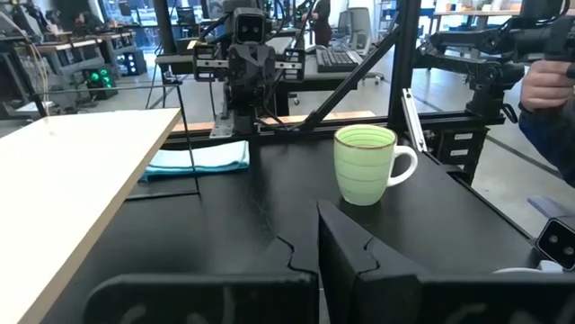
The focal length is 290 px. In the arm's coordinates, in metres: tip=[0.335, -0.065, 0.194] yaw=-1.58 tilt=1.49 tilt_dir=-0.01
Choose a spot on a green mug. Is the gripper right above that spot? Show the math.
Green mug: at (364, 165)
Where the gripper would land: below the image
Error right in the image: about 0.089 m
Error up in the image: about 0.269 m
Image right, in the arm's axes = (cos(yaw), sin(yaw)) = (cos(-1.58), sin(-1.58)) = (-0.009, -1.000)
Image up, in the arm's axes = (-sin(yaw), cos(yaw)) = (1.000, -0.009)
Move = error right * image right + error up * image up = 0.089 * (-0.009, -1.000) + 0.269 * (1.000, -0.009) = (0.268, -0.091) m
New position = tip + move = (0.335, -0.065) + (0.268, -0.091) = (0.603, -0.156) m
Length of the move = sqrt(0.268^2 + (-0.091)^2) = 0.283 m
Lined up (within 0.02 m)? 0.283 >= 0.02, so no
